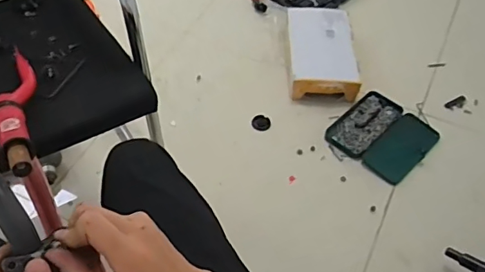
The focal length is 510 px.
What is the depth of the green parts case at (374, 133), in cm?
146.2
